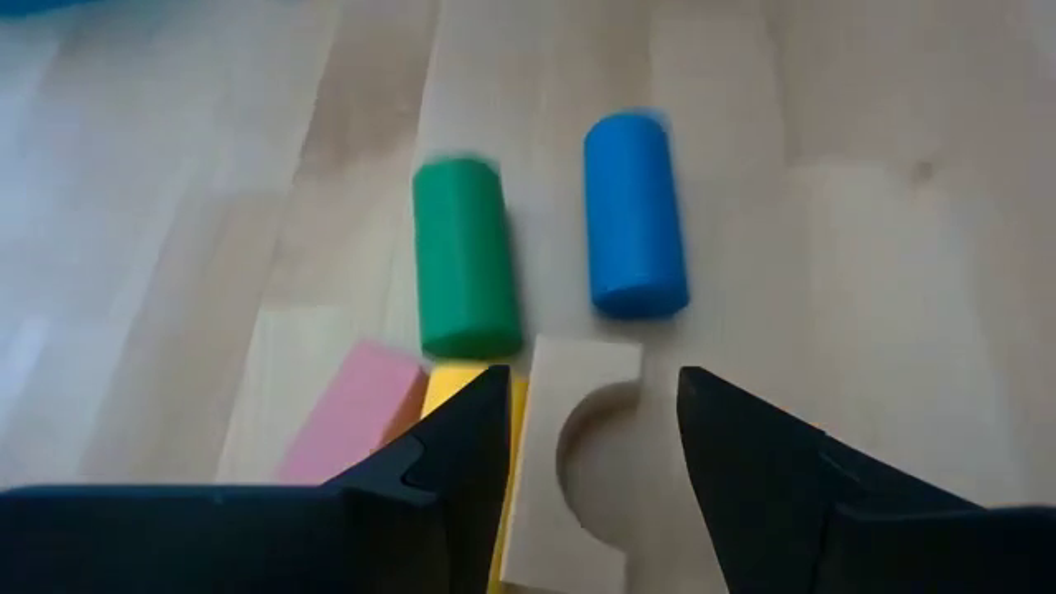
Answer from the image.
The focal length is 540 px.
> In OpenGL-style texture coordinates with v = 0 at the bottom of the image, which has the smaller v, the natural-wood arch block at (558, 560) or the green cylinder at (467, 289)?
The natural-wood arch block
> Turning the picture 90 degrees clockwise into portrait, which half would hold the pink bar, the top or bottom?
Top
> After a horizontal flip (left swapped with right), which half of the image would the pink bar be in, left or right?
Right
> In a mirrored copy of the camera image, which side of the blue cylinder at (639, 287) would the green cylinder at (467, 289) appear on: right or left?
Right
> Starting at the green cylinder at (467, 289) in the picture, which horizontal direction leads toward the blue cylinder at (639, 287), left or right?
Right
